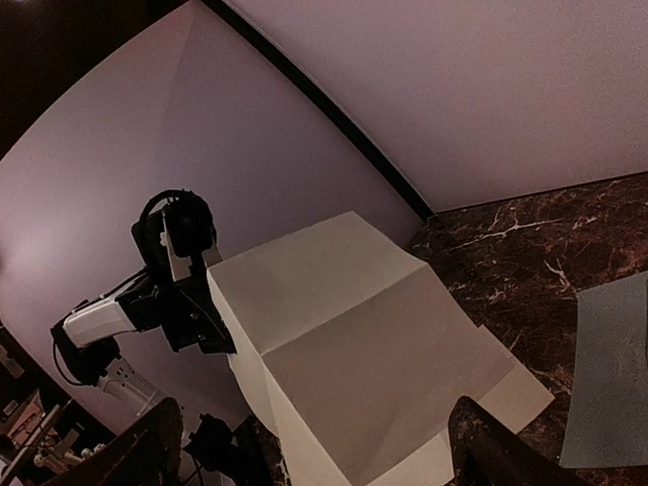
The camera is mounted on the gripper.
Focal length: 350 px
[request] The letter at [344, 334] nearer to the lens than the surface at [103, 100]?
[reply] Yes.
